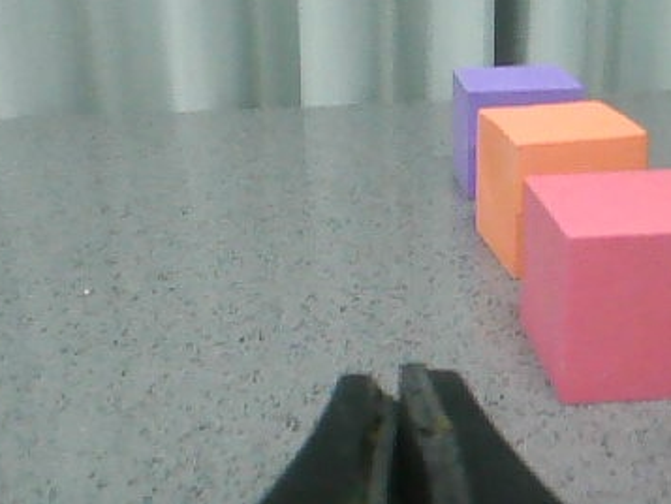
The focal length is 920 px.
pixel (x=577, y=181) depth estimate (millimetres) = 322
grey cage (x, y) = Not visible
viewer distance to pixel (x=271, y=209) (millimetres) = 487
